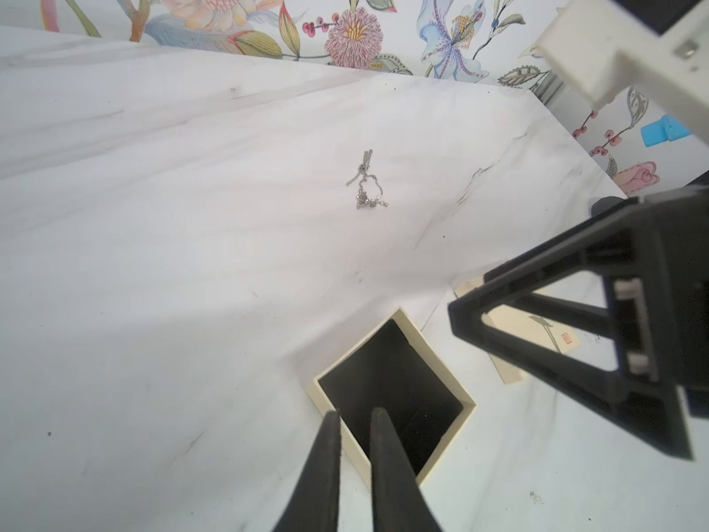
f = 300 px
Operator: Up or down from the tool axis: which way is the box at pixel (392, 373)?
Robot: Down.
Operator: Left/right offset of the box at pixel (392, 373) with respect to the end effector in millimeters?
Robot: Right: 24 mm.
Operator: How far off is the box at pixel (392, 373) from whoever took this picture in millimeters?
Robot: 206 mm.
